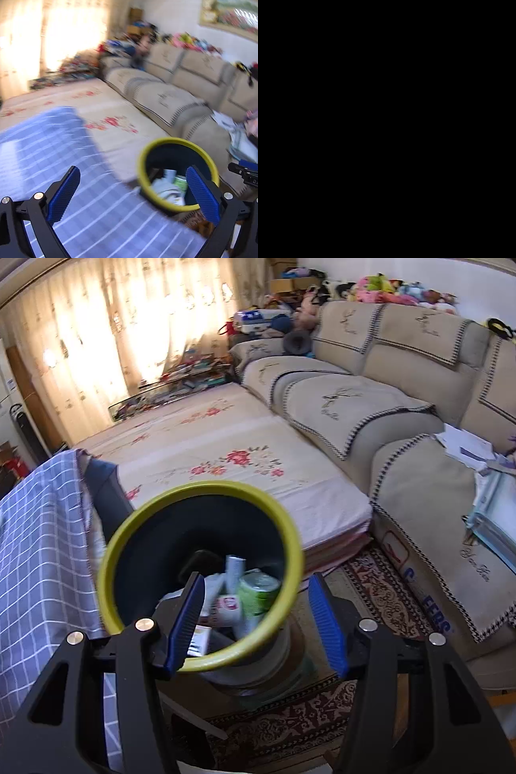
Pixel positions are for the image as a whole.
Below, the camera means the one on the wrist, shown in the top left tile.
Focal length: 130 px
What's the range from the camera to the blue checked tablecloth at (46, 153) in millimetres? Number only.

236

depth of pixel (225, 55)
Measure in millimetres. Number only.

1156

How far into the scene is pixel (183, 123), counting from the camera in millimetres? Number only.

989

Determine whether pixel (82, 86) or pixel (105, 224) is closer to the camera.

pixel (105, 224)

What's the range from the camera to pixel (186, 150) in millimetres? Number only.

394

